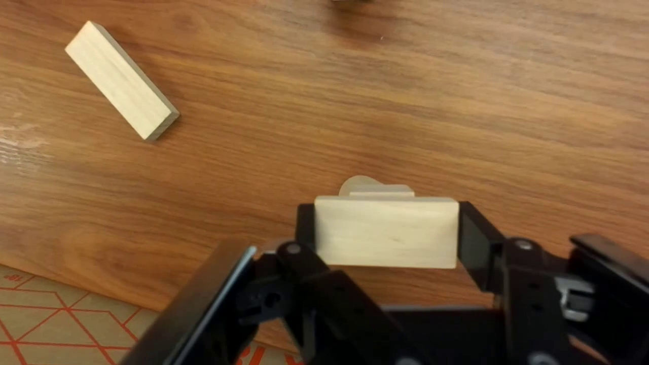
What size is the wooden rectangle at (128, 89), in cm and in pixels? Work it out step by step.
True span ~ 9.2 cm
Edge pixels: (78, 32), (164, 129)
Apparent span = sqrt((164 - 78)**2 + (129 - 32)**2) = 130 px
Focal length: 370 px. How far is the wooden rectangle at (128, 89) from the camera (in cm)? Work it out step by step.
Distance = focal length * true span / apparent span = 370 * 9.2 / 130 = 26.2 cm
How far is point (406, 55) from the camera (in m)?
0.259
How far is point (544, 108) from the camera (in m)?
0.251
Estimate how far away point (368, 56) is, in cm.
26.3
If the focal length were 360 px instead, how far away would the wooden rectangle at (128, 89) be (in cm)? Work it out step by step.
Distance = focal length * true span / apparent span = 360 * 9.2 / 130 = 25.5 cm
